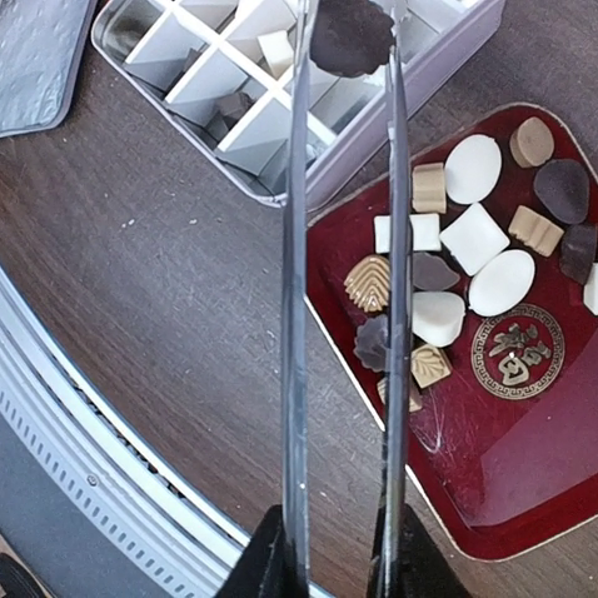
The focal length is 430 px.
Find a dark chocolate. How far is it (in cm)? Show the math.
Location: (432, 273)
Opposite edges: (435, 255), (435, 290)
Size in pixels = 290 - 255 = 35 px
Real size ≈ 1.8 cm
Depth = focal length × real size / size in pixels = 430 × 1.8 / 35 = 22.1 cm
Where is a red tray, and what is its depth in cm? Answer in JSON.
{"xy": [512, 473], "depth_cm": 23.0}
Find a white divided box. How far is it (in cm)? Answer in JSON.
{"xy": [190, 53], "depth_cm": 21.2}
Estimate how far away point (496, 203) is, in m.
0.214
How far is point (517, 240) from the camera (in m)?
0.213
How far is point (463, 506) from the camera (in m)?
0.238
